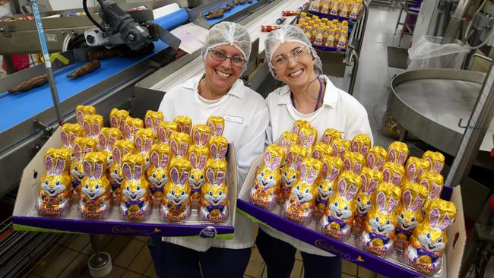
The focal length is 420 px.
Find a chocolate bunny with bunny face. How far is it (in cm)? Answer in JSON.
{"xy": [430, 237], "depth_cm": 106.0}
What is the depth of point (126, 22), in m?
1.72
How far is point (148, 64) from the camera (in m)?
2.04
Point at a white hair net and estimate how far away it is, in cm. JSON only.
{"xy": [289, 38], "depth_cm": 146.0}
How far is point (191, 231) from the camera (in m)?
1.15
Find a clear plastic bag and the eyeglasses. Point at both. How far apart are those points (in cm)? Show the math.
Clear plastic bag: pixel (436, 54), depth ≈ 269.8 cm
Eyeglasses: pixel (223, 57), depth ≈ 144.0 cm
Gap in the image plane ≈ 133.2 cm
Depth gap = 269.8 − 144.0 = 125.8 cm
Distance = √(gap in the image plane² + depth gap²) = √(133.2² + 125.8²) = 183.2 cm
